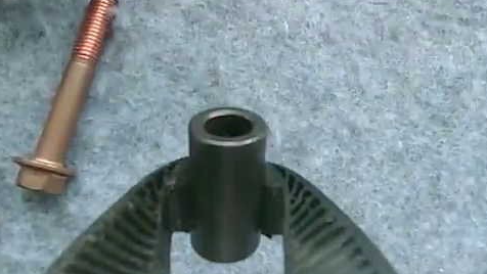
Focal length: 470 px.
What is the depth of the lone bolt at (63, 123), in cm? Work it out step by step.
True size ~ 6.8 cm
Edge pixels: (32, 190), (115, 15)
Apparent size = sqrt((115 - 32)**2 + (190 - 15)**2) = 194 px
Depth = focal length * true size / apparent size = 470 * 6.8 / 194 = 16.5 cm
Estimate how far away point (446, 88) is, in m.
0.180
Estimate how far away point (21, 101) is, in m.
0.169
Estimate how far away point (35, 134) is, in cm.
16.7
